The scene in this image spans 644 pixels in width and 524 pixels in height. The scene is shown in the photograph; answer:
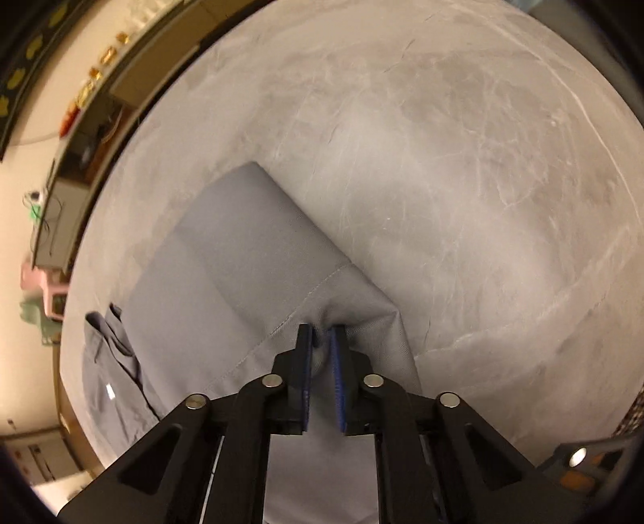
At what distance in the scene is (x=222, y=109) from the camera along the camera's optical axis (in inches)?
6.87

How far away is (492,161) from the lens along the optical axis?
0.11m

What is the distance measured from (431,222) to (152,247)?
21.9 cm

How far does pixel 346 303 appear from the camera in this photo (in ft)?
0.40

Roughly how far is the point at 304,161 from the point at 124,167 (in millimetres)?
259

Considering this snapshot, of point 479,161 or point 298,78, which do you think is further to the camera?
point 298,78

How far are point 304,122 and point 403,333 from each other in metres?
0.14

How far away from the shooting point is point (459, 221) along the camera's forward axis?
0.11m

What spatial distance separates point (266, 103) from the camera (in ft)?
0.52

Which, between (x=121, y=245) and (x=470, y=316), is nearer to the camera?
(x=470, y=316)

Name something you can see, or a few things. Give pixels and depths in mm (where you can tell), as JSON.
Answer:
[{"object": "grey garment", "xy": [250, 258]}, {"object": "grey marble table", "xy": [462, 169], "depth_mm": 113}]

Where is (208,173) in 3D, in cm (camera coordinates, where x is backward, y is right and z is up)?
(-17.1, -8.6, 7.3)

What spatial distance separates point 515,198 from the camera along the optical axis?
103 millimetres

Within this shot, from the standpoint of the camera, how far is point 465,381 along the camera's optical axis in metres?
0.11

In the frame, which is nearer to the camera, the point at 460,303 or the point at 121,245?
the point at 460,303

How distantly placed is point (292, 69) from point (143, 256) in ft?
0.69

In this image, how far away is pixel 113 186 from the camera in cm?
23.0

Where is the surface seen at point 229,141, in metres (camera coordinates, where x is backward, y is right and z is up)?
(-0.166, -0.070, 0.097)
